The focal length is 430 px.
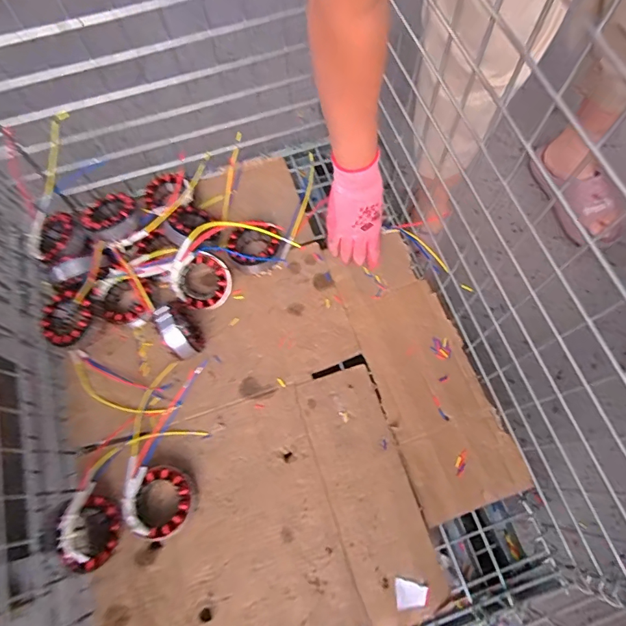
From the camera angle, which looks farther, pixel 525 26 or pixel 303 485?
pixel 303 485

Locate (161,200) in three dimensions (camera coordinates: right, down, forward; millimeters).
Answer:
(-263, -195, 737)

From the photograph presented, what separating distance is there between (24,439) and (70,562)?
18.1 cm

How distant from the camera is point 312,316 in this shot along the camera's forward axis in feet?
2.202

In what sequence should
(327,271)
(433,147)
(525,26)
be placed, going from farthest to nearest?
1. (327,271)
2. (433,147)
3. (525,26)

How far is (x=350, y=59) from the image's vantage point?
352 millimetres

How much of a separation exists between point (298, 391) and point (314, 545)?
203 mm

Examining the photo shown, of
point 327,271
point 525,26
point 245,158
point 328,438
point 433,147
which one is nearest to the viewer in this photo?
point 525,26

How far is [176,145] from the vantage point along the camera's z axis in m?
0.676

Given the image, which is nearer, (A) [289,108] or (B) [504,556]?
(B) [504,556]

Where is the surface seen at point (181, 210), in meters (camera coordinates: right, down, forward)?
(-0.208, -0.163, 0.674)

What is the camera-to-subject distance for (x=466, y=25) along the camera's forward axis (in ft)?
1.471

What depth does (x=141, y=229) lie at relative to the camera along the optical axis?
64.8 centimetres

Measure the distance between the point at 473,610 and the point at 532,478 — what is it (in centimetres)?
18.1

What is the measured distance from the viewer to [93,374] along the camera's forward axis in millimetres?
633

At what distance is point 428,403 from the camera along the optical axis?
618mm

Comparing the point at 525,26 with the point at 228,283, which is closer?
the point at 525,26

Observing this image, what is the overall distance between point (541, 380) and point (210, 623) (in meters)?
0.494

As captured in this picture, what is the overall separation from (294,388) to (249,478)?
139mm

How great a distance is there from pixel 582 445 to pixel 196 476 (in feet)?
1.553

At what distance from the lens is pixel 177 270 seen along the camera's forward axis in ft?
2.039

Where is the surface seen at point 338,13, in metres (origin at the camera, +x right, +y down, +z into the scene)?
(0.018, -0.216, 0.307)

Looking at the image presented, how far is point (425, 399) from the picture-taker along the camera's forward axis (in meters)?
0.621
